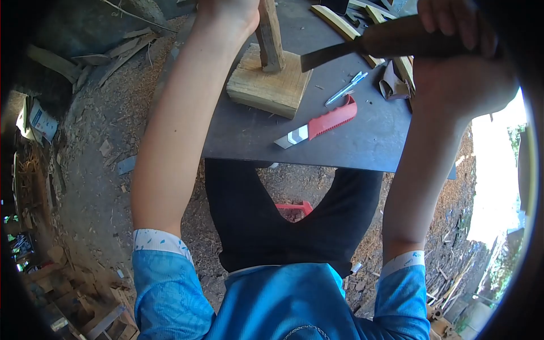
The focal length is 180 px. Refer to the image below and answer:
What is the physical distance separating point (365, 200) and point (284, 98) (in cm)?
31.4

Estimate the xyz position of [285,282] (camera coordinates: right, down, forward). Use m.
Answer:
(0.032, 0.211, 0.278)

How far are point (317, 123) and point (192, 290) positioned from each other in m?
0.288

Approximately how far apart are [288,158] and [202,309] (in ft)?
0.830

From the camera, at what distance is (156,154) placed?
0.133 m

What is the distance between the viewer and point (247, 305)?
0.213 metres

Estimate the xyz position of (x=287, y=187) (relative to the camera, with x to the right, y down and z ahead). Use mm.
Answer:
(108, 93, 980)

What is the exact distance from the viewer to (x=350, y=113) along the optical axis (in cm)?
25.9

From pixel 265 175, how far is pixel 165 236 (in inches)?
31.35

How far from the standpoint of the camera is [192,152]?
0.163 metres

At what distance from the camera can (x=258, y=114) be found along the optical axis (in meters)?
0.266

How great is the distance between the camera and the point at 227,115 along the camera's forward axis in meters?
0.261

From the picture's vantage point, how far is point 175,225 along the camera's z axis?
0.195 metres

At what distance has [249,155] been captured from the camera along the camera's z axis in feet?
0.855

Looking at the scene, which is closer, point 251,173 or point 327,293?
point 327,293

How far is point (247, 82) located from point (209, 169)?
11.67 inches

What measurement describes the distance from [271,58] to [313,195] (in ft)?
2.891

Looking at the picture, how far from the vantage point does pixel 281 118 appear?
0.873 feet

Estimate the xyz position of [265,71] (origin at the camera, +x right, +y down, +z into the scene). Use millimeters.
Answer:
(-4, -146, 227)
